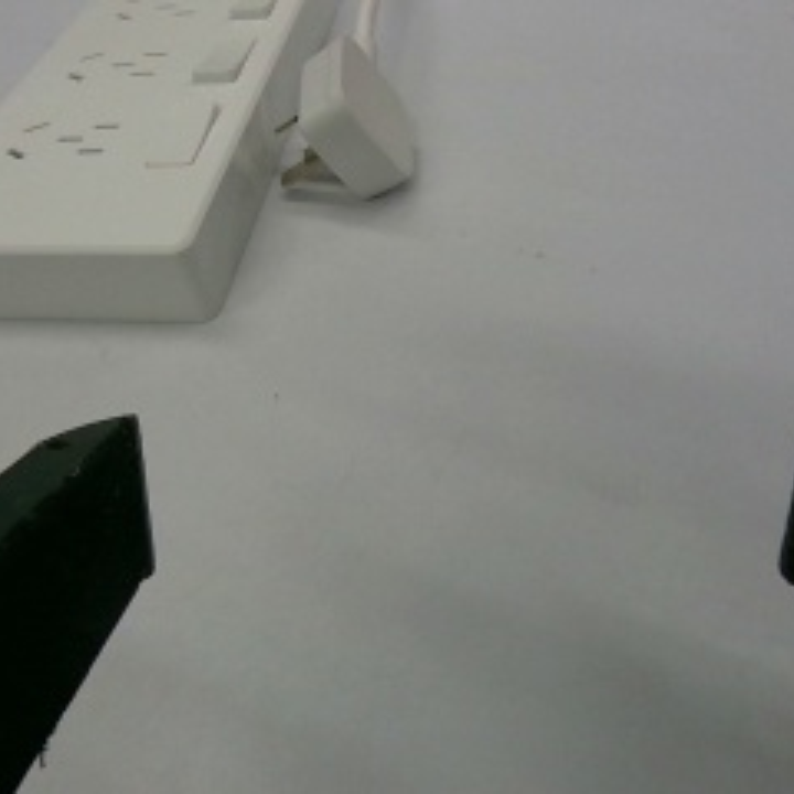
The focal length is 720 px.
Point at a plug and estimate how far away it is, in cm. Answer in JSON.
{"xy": [355, 120], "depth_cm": 19.3}
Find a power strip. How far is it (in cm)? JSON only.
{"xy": [81, 223], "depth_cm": 18.3}
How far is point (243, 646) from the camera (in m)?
0.134
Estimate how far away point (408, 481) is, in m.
0.154
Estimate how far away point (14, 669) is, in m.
0.065
